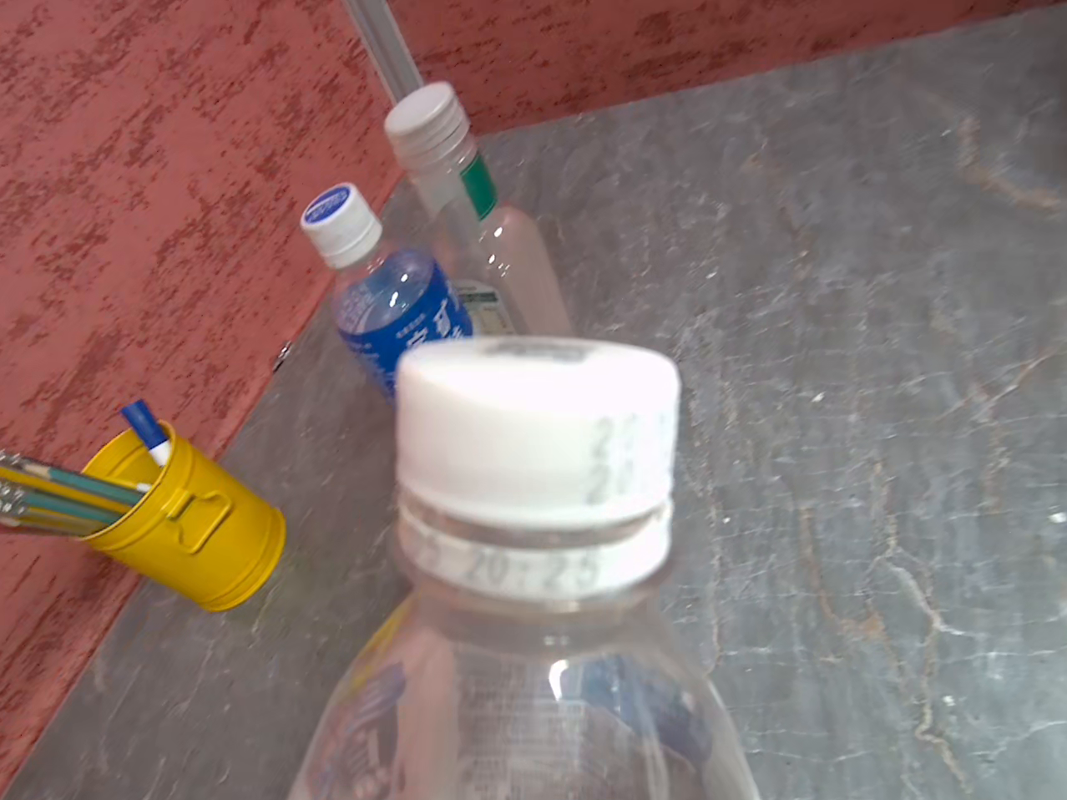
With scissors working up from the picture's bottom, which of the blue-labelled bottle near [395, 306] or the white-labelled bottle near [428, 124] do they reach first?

the blue-labelled bottle

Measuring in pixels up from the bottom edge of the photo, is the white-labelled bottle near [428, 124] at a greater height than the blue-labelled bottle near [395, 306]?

yes

